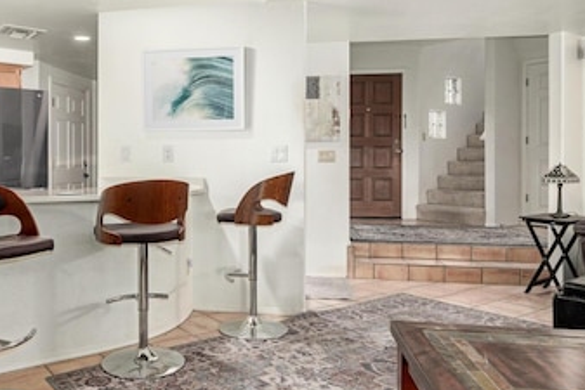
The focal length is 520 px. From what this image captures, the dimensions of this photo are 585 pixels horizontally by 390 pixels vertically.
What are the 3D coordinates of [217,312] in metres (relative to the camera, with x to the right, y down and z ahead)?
(-0.57, 0.88, 3.89)

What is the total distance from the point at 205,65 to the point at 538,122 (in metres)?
5.03

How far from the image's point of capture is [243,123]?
12.6 ft

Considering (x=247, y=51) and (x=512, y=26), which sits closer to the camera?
(x=247, y=51)

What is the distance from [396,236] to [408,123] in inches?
92.7

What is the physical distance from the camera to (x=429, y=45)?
7.72 meters

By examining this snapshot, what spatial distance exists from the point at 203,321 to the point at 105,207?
1.42 meters

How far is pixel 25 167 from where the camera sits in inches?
196

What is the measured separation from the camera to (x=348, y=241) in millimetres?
5257

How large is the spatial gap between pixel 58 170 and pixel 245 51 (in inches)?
125

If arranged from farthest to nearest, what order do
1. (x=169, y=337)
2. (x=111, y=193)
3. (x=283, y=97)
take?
(x=283, y=97), (x=169, y=337), (x=111, y=193)

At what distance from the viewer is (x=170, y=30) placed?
379 centimetres

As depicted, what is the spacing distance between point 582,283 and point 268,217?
1.73 metres

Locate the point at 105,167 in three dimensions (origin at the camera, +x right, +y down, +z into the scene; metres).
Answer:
(-1.47, -0.22, 3.87)

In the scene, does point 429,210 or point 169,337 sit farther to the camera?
point 429,210

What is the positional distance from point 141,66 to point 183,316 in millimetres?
1877

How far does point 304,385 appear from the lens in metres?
2.66

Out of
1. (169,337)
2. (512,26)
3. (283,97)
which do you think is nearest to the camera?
(169,337)

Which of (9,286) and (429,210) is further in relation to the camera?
(429,210)

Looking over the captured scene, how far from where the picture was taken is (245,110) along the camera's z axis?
3846 millimetres

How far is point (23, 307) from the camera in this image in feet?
8.53

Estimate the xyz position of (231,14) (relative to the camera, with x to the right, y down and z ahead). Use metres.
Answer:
(-0.46, -1.34, 3.80)

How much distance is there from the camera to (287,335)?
11.2 ft
